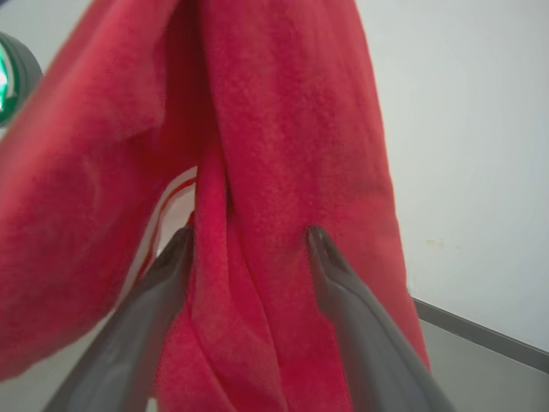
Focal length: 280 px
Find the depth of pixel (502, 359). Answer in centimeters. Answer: 57.6 centimetres
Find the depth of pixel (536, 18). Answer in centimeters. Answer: 39.0 centimetres
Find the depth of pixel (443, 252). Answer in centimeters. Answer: 59.4 centimetres
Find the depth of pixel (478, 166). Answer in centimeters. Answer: 50.2 centimetres
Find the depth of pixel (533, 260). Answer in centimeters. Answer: 49.0 centimetres
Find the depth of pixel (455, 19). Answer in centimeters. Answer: 45.1 centimetres
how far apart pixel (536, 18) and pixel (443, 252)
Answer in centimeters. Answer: 40.1 centimetres
